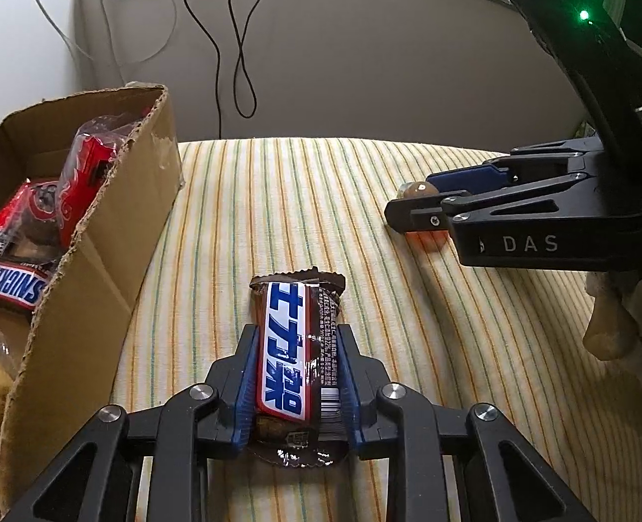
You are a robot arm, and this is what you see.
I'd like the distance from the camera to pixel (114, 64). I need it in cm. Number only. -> 34.7
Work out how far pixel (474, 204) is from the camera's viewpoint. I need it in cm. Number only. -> 11.1
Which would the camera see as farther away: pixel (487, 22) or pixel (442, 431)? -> pixel (487, 22)
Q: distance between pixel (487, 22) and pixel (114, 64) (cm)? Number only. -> 67.3
